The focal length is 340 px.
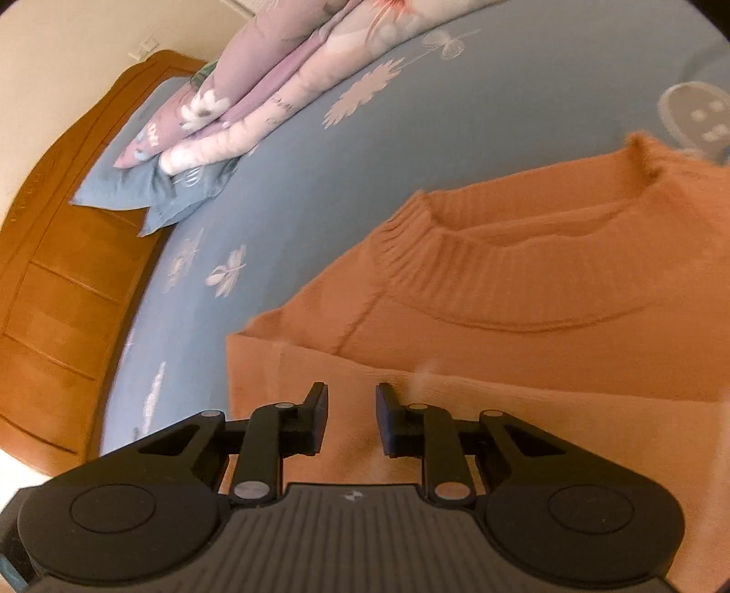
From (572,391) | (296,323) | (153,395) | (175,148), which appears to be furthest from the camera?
(175,148)

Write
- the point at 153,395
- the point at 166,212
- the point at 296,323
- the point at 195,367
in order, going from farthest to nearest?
the point at 166,212, the point at 153,395, the point at 195,367, the point at 296,323

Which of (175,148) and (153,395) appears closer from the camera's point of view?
(153,395)

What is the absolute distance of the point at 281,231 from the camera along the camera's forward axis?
369mm

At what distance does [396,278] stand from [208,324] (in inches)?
12.76

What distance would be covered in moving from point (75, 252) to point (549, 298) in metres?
1.189

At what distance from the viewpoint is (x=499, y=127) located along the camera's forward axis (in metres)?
0.198

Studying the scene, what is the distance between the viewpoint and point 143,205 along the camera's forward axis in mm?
810

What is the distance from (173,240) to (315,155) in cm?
72.6

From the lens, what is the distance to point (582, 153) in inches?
5.74

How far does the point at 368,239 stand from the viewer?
225 mm

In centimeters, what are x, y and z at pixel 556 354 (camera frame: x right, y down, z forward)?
(7.9, 1.6, 11.7)

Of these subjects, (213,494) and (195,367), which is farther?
(195,367)

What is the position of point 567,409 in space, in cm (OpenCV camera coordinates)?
(7.4, 3.3, 9.9)

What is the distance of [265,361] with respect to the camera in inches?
9.45

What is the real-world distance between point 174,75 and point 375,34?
1193 millimetres

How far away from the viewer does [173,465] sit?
59 millimetres

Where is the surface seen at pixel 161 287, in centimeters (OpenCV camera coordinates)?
(-50.9, -7.2, 78.2)

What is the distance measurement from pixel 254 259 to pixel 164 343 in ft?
1.038

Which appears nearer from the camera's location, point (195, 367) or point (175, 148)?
point (195, 367)

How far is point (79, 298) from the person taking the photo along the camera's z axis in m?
0.792

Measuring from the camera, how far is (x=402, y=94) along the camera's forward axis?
1.029ft

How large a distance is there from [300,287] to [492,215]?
0.576 feet
